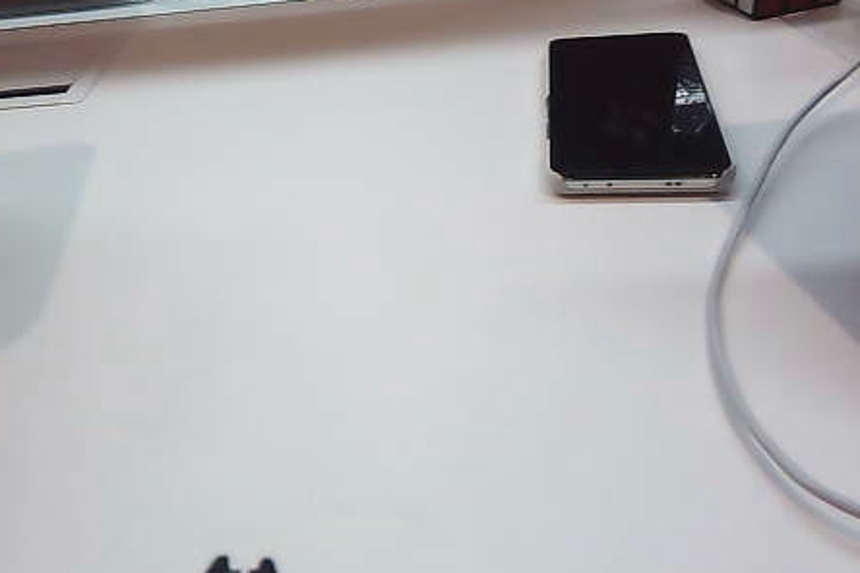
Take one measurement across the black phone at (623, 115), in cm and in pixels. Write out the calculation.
Physical size ≈ 7.6 cm
Edges: (547, 115), (715, 115)
Apparent size = 715 − 547 = 168 px
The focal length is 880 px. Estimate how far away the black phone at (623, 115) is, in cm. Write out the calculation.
Distance = focal length × physical size / apparent size = 880 × 7.6 / 168 = 39.8 cm
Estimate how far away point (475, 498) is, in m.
0.260
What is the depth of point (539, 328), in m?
0.320
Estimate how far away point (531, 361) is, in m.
0.305
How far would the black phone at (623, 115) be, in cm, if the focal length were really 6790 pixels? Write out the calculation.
Distance = focal length × physical size / apparent size = 6790 × 7.6 / 168 = 307.2 cm
